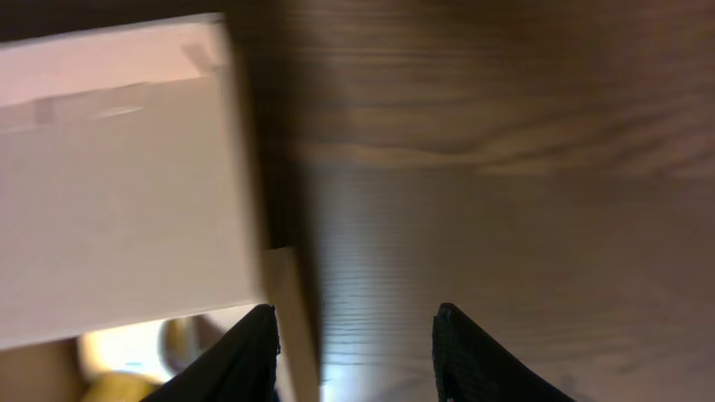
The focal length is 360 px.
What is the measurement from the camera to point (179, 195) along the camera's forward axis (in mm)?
182

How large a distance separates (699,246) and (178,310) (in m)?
0.395

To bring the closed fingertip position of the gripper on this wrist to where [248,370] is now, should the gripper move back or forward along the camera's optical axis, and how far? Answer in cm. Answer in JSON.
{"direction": "back", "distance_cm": 2.2}

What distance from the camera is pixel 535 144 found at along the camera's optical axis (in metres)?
0.277

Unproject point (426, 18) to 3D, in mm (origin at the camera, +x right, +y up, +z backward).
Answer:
(51, 129, -257)

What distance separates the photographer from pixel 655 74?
0.888 ft

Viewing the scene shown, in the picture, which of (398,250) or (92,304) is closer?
(92,304)

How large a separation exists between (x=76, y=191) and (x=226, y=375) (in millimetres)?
172

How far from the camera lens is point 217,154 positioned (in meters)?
0.184

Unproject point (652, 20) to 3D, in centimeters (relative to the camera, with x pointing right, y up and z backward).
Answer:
(21.9, 13.1, -26.3)

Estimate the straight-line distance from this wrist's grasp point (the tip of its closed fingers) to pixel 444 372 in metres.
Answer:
0.024

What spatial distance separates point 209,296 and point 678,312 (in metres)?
0.381

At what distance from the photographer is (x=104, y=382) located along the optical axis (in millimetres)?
289

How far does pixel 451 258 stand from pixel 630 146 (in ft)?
0.539

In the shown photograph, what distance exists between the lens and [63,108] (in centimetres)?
18.5

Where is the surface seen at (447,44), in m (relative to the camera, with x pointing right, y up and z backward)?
(0.067, 0.112, -0.261)

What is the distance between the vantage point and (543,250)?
29.5 cm

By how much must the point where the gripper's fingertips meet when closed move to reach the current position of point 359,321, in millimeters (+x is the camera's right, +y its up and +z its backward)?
(4, -66, -205)

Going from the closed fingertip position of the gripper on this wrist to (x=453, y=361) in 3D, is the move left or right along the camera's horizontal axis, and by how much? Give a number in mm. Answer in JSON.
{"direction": "right", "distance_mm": 22}

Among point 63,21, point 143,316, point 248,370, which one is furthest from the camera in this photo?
point 63,21

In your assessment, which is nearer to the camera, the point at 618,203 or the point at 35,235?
the point at 35,235

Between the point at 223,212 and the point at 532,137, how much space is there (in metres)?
0.229

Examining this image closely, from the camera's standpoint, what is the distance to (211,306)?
17.9 cm

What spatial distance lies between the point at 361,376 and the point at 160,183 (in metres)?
0.230

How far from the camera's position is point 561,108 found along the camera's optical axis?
0.273 meters

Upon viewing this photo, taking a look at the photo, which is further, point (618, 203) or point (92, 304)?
point (618, 203)

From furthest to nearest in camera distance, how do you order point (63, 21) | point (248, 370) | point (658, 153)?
point (658, 153) → point (63, 21) → point (248, 370)
